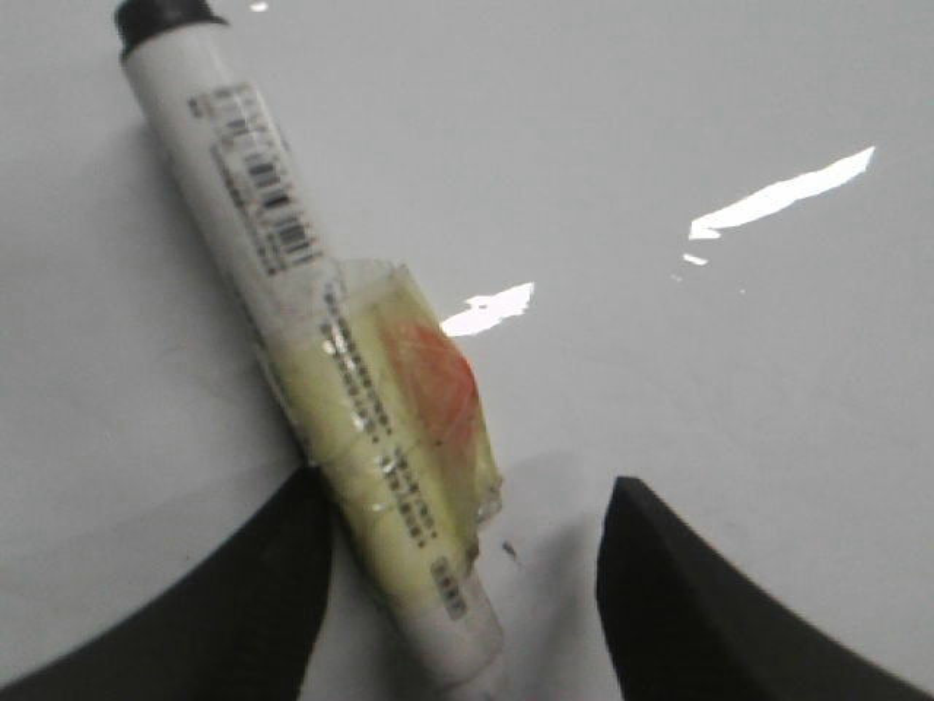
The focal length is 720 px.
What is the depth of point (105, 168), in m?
0.113
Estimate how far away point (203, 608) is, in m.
0.075
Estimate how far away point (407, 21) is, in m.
0.124
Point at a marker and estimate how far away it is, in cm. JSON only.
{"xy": [374, 387], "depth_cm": 9.8}
